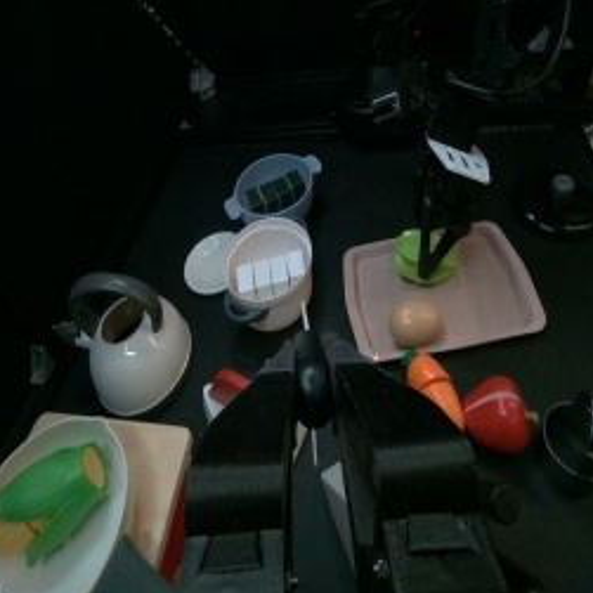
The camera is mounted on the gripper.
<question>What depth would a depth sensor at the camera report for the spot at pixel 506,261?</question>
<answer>0.524 metres</answer>
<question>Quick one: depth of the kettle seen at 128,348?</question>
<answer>0.466 metres</answer>
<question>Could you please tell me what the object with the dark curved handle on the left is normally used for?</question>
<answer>It is normally used for boiling water.</answer>
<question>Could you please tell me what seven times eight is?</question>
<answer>Fifty-six</answer>
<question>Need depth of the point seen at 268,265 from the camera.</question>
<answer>0.541 metres</answer>
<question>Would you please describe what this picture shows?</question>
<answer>A black gripper is held over a dark surface set with toy food and kitchen items, including pots, a tray and a bowl.</answer>
